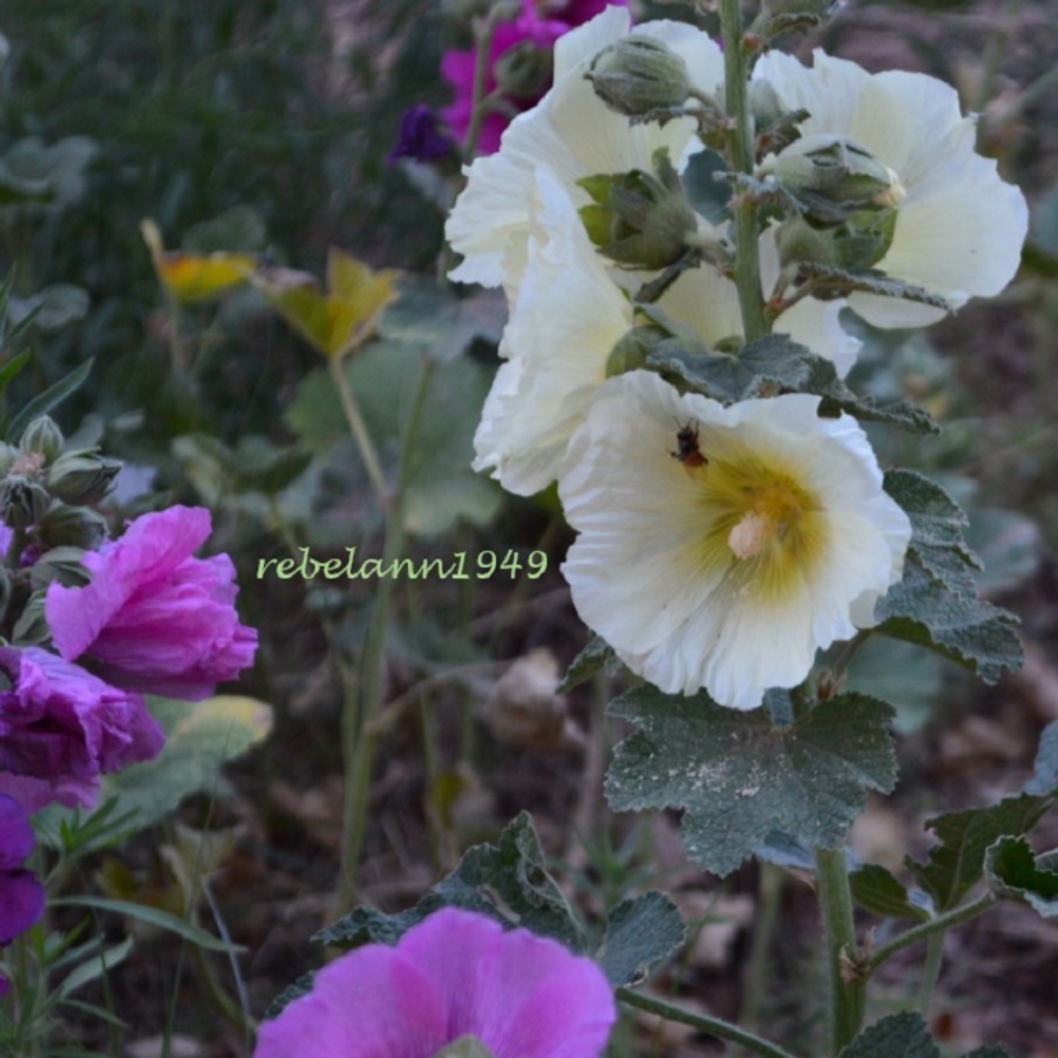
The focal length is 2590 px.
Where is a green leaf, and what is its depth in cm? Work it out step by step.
Pixel: (772, 377)
Edge pixels: (629, 333), (935, 423)
Size in pixels = sqrt((935 - 629)^2 + (423 - 333)^2) = 319 px
Real size: about 7.4 cm
Distance from the camera = focal length * real size / size in pixels = 2590 * 7.4 / 319 = 60.1 cm
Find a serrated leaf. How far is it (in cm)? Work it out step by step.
Pixel: (749, 771)
Edge pixels: (612, 768), (895, 771)
Size in pixels = sqrt((895 - 612)^2 + (771 - 768)^2) = 283 px
Real size: about 6.7 cm
Distance from the camera = focal length * real size / size in pixels = 2590 * 6.7 / 283 = 61.3 cm
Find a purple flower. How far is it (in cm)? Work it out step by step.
Pixel: (155, 609)
Edge pixels: (51, 584), (254, 636)
Size in pixels = sqrt((254 - 51)^2 + (636 - 584)^2) = 210 px
Real size: about 5.2 cm
Distance from the camera = focal length * real size / size in pixels = 2590 * 5.2 / 210 = 64.1 cm
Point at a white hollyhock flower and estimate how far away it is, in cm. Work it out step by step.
Pixel: (724, 536)
Edge pixels: (559, 478), (884, 591)
Size in pixels = sqrt((884 - 559)^2 + (591 - 478)^2) = 344 px
Real size: about 8.1 cm
Distance from the camera = focal length * real size / size in pixels = 2590 * 8.1 / 344 = 61.0 cm
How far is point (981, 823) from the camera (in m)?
0.67
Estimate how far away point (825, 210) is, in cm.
59.9
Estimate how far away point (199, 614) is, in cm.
64.0
